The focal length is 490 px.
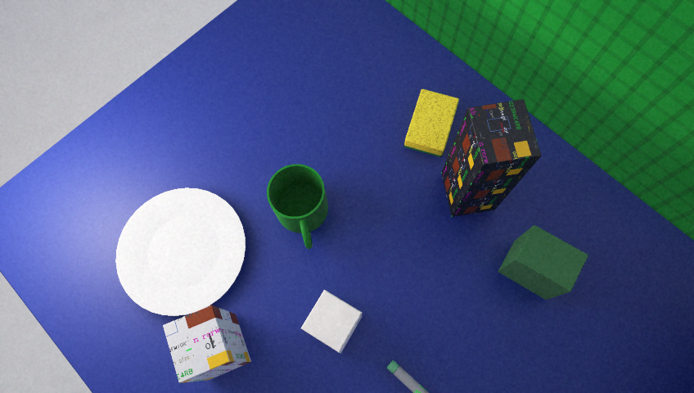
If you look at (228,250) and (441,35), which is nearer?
(228,250)

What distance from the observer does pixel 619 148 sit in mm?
1000

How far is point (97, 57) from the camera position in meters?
1.772

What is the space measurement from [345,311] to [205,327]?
186mm

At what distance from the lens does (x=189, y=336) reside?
0.612 metres

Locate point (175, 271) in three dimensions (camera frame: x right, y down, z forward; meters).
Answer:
(-0.265, 0.116, 0.761)

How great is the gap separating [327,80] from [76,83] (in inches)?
50.68

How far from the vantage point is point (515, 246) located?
2.376 ft

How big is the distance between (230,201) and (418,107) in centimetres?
34.4

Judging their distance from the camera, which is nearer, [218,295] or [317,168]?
[218,295]

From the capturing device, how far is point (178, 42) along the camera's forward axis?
178.2 cm

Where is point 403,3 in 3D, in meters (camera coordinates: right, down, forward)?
(0.139, -0.471, 1.201)

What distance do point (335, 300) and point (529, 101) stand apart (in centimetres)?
70.2

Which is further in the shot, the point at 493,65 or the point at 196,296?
the point at 493,65

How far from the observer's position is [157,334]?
2.411ft

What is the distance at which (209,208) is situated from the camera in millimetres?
784

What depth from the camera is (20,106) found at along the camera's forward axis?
1.718 meters
